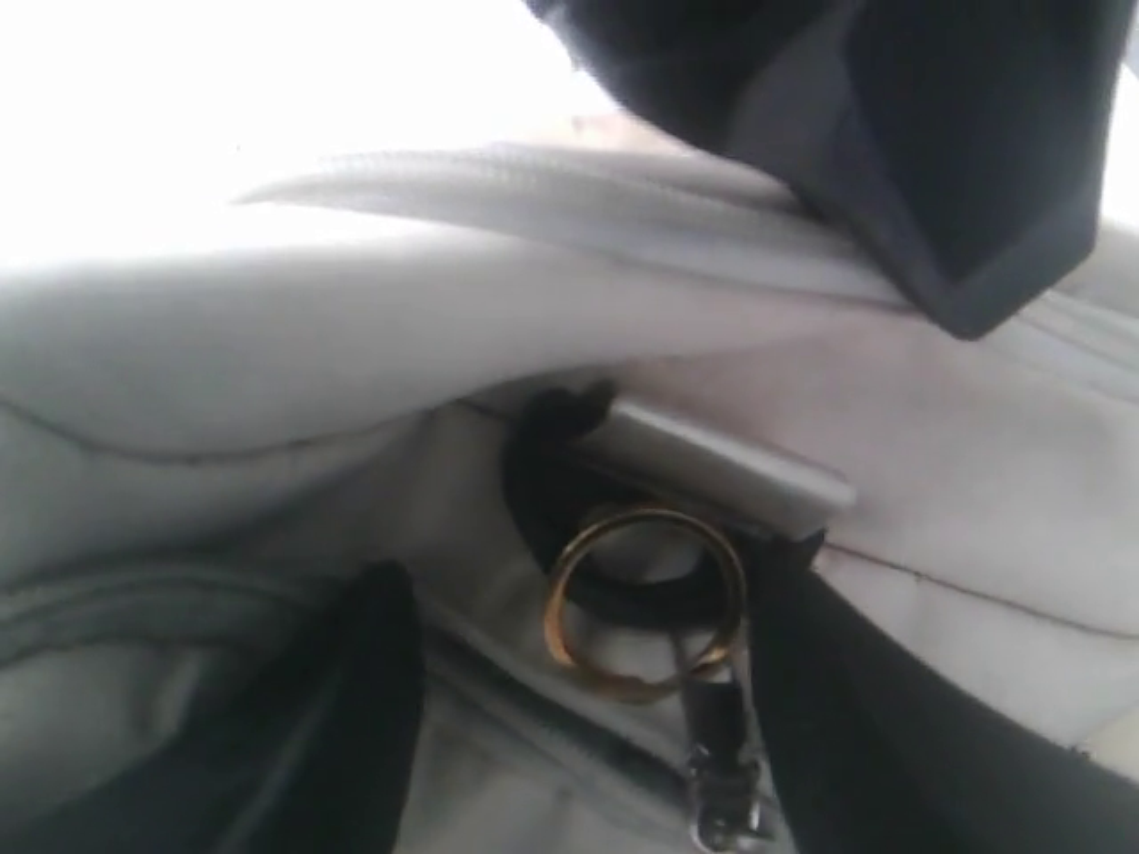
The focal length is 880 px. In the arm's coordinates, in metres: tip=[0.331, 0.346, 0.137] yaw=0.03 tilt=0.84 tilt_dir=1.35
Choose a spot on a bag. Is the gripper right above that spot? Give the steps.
Bag: pixel (317, 347)
Spot straight below the gripper: (579, 633)
Error right in the picture ≈ -0.038 m
Error up in the picture ≈ 0.019 m
Picture right, in the arm's axes = (cos(yaw), sin(yaw)) = (cos(0.03), sin(0.03)) = (1.000, 0.030)
Picture up, in the arm's axes = (-sin(yaw), cos(yaw)) = (-0.030, 1.000)
Move = error right × picture right + error up × picture up = -0.038 × (1.000, 0.030) + 0.019 × (-0.030, 1.000) = (-0.039, 0.018) m
Goal = tip + move = (0.331, 0.346) + (-0.039, 0.018) = (0.292, 0.364) m
Length of the move = √((-0.039)² + 0.018²) = 0.043 m
Lined up (within 0.02 m)? 0.043 ≥ 0.02, so no
